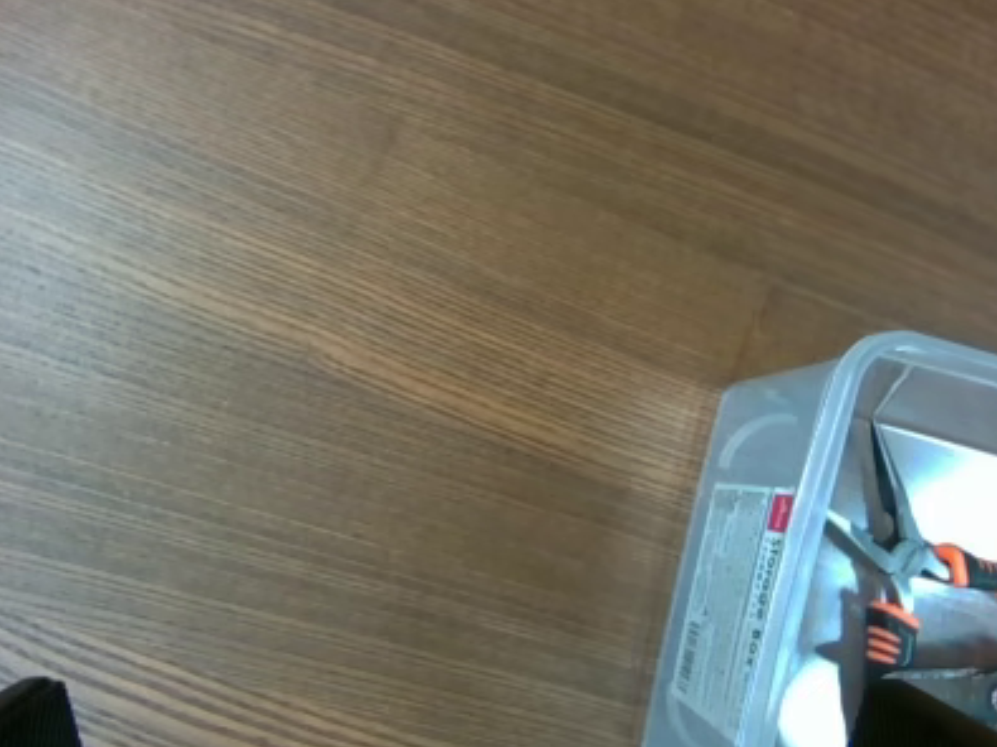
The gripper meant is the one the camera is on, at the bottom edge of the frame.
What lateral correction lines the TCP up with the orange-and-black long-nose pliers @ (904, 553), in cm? Approximately 17.8 centimetres to the right.
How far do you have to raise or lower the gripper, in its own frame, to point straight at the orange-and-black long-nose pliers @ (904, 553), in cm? Shift 12.0 centimetres down.
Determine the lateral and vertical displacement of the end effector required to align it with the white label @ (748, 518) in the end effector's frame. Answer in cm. The gripper should go 9.4 centimetres to the right and 7.6 centimetres down.
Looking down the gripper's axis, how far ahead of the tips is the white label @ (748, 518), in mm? 164 millimetres in the pointing direction.
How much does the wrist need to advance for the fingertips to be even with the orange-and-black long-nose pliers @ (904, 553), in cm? Around 20.7 centimetres to go.
